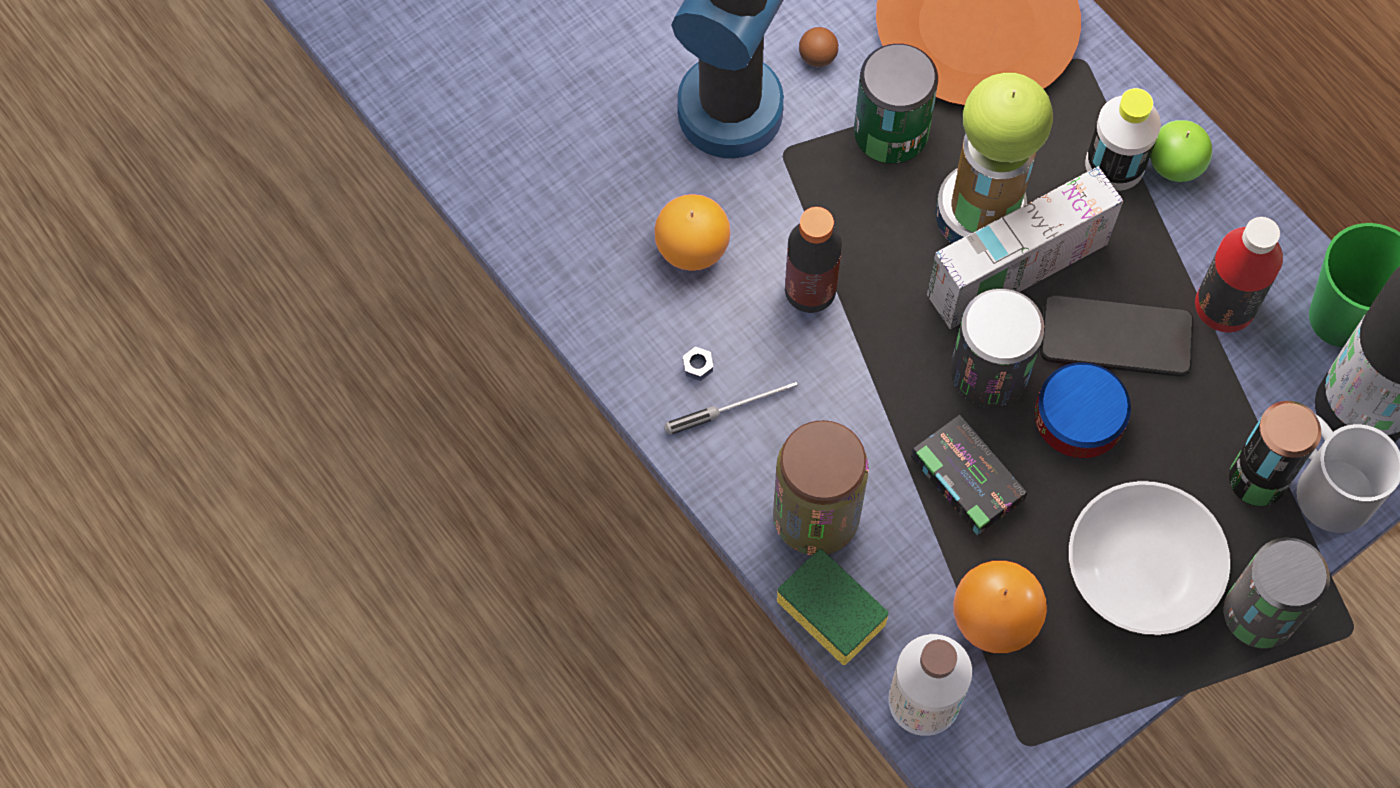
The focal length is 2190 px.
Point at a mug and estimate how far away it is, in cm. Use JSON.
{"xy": [1348, 477], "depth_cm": 202.0}
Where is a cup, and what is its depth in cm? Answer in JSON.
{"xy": [1355, 276], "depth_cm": 207.1}
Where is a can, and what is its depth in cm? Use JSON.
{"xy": [1275, 453], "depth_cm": 189.7}
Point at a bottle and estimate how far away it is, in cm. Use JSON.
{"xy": [1124, 138], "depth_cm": 205.8}
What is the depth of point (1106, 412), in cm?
201.3
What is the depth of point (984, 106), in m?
1.921
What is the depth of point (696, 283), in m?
2.105
